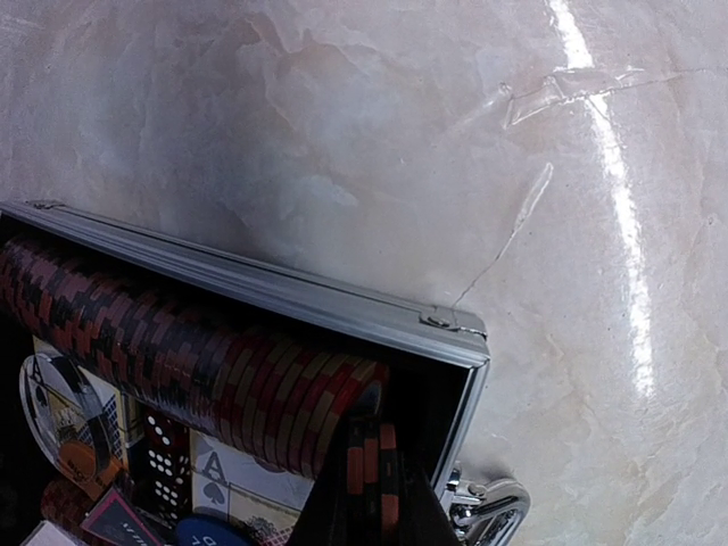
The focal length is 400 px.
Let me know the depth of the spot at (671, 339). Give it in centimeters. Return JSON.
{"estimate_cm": 10.7}
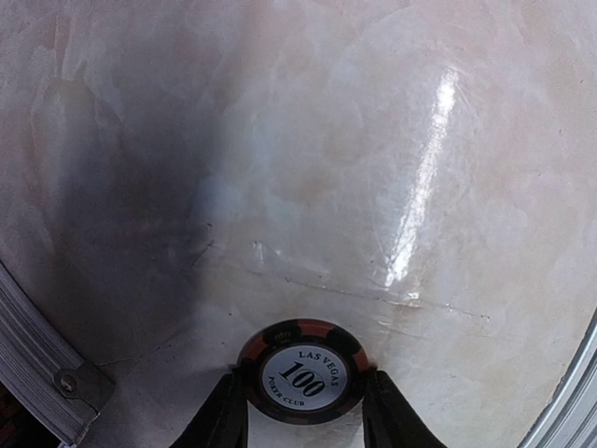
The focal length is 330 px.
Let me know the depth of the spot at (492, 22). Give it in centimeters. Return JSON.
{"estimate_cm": 7.5}
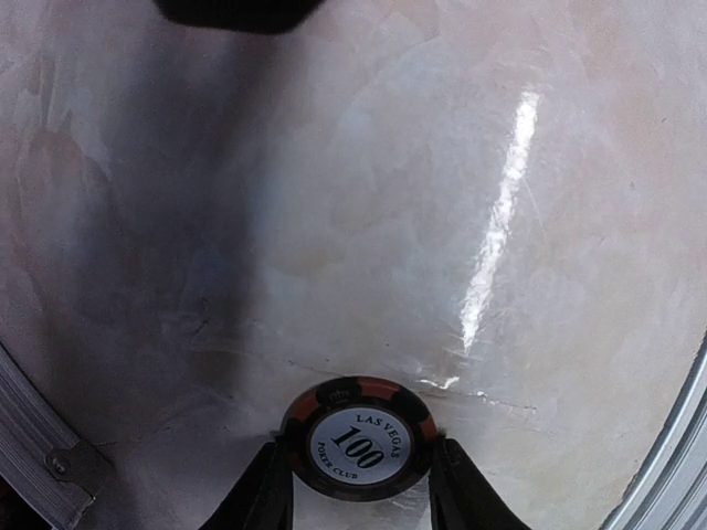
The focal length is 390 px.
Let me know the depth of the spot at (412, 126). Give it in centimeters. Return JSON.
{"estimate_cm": 8.2}
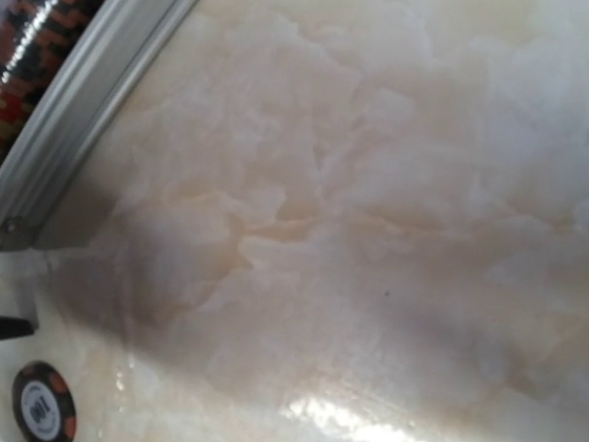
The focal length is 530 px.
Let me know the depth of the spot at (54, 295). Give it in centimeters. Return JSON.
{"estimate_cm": 20.6}
